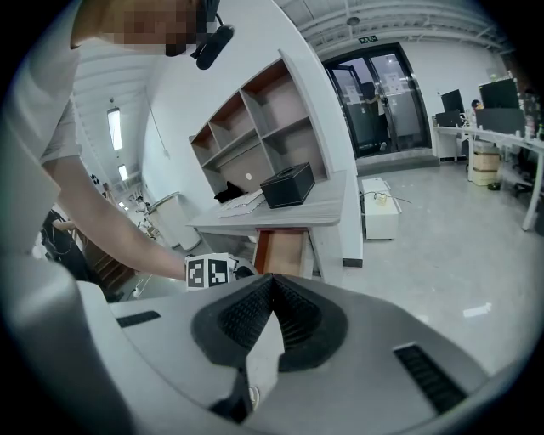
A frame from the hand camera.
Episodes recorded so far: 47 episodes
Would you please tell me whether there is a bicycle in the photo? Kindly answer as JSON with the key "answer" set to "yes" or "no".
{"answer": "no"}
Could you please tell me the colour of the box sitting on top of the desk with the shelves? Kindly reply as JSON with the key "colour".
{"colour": "black"}
What depth does the camera see the point at x=193, y=155 at?
Roughly 113.0 cm.
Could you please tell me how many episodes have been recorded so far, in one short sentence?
So far, 47 episodes have been recorded.
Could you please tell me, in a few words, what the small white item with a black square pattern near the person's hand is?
A visual marker tag
the depth at the point at x=255, y=174?
The depth is 87.9 cm.
How far do you reckon the black box @ x=287, y=183 is from the drawer @ x=285, y=251?
The distance is about 23.9 cm.
